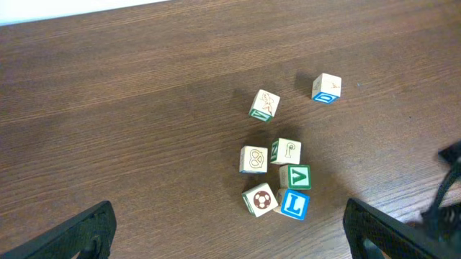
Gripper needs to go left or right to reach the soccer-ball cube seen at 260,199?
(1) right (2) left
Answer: (1) right
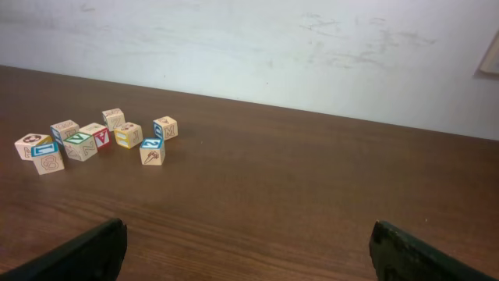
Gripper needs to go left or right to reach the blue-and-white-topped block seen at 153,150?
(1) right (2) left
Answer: (2) left
